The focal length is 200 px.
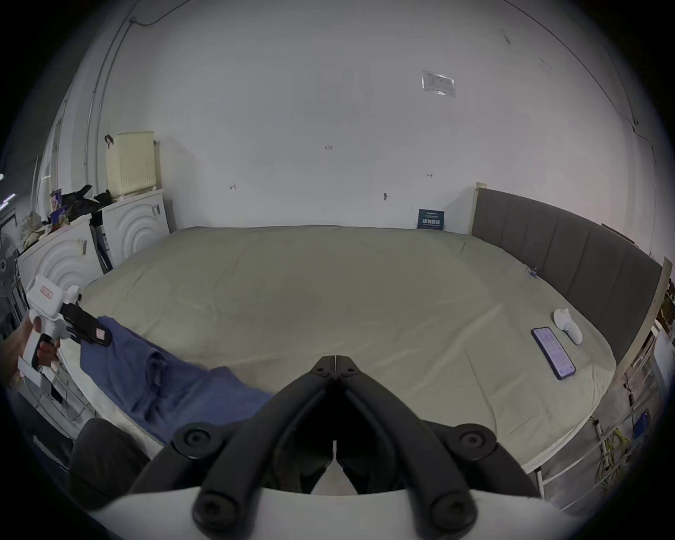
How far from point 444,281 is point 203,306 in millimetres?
673

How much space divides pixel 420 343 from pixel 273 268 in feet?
1.576

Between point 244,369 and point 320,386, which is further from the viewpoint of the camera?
point 244,369

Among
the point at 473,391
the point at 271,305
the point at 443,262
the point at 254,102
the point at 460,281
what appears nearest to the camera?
the point at 473,391

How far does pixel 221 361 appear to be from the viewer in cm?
29.6

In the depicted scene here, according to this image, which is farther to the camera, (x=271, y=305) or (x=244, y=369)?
(x=271, y=305)

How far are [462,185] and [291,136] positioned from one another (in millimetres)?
1085

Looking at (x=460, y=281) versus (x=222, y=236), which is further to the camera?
(x=222, y=236)

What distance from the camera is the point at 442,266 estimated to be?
0.635 metres

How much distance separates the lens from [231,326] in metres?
0.379

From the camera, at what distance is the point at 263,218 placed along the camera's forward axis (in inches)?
47.40

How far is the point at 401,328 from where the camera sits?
15.25 inches

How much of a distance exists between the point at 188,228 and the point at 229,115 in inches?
32.48

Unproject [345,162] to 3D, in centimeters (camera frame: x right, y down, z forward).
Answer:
(4.3, -61.9, 103.8)

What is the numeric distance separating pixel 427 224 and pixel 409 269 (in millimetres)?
693

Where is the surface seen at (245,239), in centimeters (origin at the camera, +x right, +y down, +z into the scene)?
(-45.1, -15.4, 91.2)

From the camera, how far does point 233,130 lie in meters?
0.958

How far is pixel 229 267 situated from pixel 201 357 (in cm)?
38.5

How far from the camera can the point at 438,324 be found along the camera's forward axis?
389mm

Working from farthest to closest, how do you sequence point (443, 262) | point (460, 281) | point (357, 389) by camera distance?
1. point (443, 262)
2. point (460, 281)
3. point (357, 389)

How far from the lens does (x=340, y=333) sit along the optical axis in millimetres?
379

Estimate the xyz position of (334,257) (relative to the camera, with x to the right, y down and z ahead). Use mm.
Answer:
(-12, -44, 703)

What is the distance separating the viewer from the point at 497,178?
95.9cm
